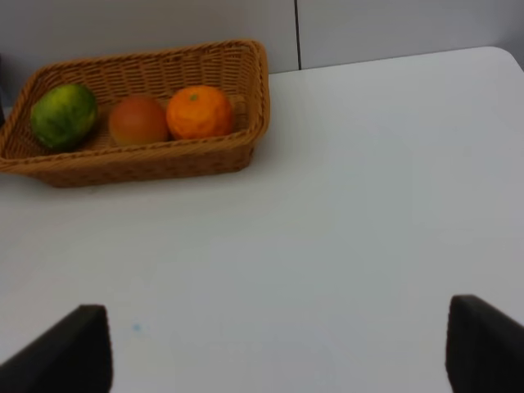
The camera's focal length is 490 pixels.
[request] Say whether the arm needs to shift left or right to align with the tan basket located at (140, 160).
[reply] left
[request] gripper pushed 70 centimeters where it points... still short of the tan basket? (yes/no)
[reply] No
